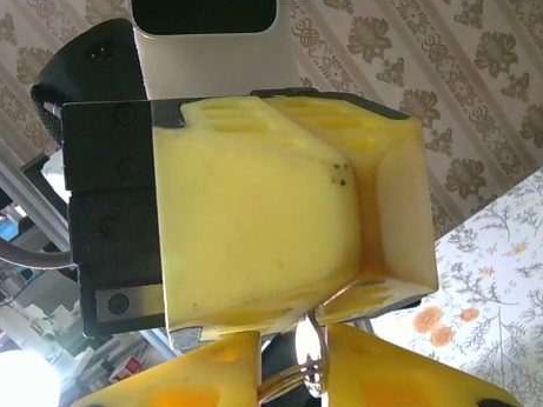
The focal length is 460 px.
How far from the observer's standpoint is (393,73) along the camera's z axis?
68.4 centimetres

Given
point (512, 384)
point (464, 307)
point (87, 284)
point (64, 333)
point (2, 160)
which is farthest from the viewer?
point (64, 333)

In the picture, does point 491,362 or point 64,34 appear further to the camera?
point 64,34

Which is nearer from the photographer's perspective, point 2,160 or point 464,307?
point 464,307

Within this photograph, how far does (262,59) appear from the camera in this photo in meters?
0.139

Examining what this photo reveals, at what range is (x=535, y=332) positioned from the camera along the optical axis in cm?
43.4

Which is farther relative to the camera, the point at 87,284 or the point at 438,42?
the point at 438,42

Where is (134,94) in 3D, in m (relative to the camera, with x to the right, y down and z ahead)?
(-0.059, -0.047, 0.197)

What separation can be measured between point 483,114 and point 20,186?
2.369ft

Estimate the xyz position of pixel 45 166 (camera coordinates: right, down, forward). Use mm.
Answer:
(-207, -34, 424)

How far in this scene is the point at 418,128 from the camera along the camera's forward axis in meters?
0.082

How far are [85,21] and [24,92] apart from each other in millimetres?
146

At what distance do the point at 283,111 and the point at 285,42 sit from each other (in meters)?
0.054

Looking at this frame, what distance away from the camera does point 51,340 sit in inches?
47.03

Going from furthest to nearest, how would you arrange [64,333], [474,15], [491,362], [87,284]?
[64,333]
[474,15]
[491,362]
[87,284]

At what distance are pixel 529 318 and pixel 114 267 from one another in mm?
446

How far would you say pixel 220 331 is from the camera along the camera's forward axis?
3.26 inches

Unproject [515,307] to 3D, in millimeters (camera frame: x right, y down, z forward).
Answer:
(253, 108, 474)

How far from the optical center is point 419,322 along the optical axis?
1.827 feet

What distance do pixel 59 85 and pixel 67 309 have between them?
43.63 inches

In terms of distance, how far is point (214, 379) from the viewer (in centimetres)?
7.3

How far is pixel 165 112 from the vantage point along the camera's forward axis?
0.094m

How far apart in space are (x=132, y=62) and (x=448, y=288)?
0.494 meters
